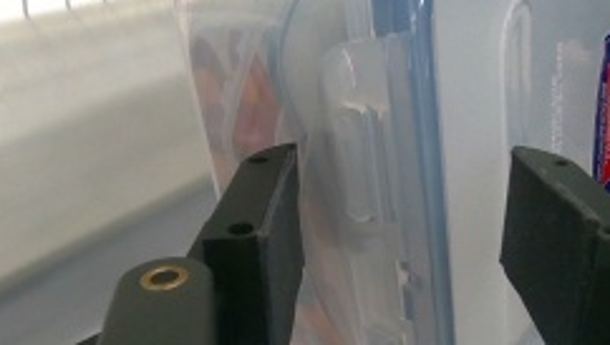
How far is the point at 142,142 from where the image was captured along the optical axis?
321 millimetres

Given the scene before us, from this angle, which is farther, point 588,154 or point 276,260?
point 588,154

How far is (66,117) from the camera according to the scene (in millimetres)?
316

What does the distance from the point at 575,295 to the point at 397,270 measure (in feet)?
0.142

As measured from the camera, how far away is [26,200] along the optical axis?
27.8 cm

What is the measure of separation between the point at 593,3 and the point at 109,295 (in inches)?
9.54

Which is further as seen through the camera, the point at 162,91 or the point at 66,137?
the point at 162,91

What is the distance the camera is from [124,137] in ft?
1.049

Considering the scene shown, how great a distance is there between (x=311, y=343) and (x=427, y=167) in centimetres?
8.2

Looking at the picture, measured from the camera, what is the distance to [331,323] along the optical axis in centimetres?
14.9

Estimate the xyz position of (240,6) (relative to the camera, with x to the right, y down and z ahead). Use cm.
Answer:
(-1.5, -4.0, 13.7)

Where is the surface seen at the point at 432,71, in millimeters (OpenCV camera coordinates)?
(23, -18, 97)

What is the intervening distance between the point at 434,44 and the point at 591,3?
0.107 meters

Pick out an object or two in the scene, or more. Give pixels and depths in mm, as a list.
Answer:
- container (540, 91): 159 mm

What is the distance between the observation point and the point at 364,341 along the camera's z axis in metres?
0.137

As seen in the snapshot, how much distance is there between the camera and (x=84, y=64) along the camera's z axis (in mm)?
346

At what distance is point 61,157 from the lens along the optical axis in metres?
0.299

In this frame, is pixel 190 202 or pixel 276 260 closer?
pixel 276 260
